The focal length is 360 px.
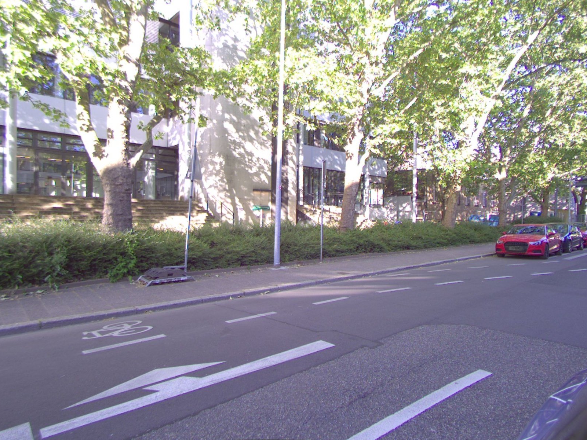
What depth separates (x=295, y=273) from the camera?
9640 millimetres

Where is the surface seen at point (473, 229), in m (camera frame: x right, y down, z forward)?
(9.95, 0.52, 21.01)

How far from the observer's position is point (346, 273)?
10093 millimetres

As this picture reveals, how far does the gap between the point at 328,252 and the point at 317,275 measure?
2.90m

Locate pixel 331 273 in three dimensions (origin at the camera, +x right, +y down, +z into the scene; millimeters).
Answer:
(1028, 1401, 9970)

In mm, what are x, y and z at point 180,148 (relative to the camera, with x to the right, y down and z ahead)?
(-6405, -3916, 20238)

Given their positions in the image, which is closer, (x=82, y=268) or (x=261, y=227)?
(x=82, y=268)

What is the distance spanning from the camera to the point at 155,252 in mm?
8306

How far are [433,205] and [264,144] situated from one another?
36.4m

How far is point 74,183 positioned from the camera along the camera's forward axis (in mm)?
21300

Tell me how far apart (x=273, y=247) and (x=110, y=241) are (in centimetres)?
477

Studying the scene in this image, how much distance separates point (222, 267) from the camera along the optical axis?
31.2ft

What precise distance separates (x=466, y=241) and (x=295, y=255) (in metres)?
12.4

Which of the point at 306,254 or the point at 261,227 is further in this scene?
the point at 261,227

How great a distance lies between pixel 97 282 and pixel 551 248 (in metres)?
16.6

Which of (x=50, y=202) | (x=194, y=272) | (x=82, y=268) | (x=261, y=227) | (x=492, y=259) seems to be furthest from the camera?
(x=492, y=259)

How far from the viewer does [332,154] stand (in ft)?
106

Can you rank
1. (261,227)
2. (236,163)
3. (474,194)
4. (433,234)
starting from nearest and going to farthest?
(261,227) → (433,234) → (236,163) → (474,194)

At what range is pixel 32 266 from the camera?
6615 millimetres

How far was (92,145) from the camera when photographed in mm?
8275

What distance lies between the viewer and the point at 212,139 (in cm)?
1877

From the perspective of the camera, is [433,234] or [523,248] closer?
[523,248]

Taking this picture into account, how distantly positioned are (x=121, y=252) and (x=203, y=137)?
12.1 m
